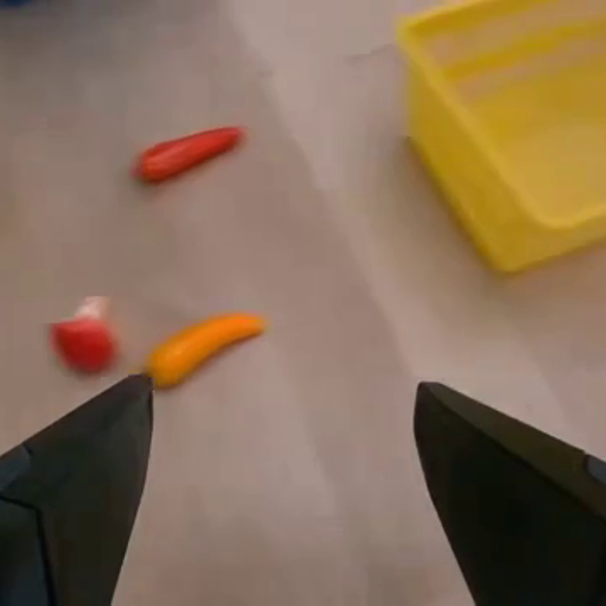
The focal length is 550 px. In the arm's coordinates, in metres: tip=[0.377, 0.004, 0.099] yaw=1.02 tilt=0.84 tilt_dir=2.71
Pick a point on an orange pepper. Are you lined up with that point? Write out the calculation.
Orange pepper: pixel (204, 345)
Where the gripper would land if lowered vertically: (301, 484)
Error right in the image ≈ -0.036 m
Error up in the image ≈ 0.052 m
Image right, in the arm's axes = (cos(yaw), sin(yaw)) = (cos(1.02), sin(1.02)) = (0.523, 0.852)
Image up, in the arm's axes = (-sin(yaw), cos(yaw)) = (-0.852, 0.523)
Move = error right × image right + error up × image up = -0.036 × (0.523, 0.852) + 0.052 × (-0.852, 0.523) = (-0.063, -0.003) m
New position = tip + move = (0.377, 0.004) + (-0.063, -0.003) = (0.314, 0.001) m
Length of the move = √((-0.063)² + (-0.003)²) = 0.063 m
Lined up (within 0.02 m)? 0.063 ≥ 0.02, so no
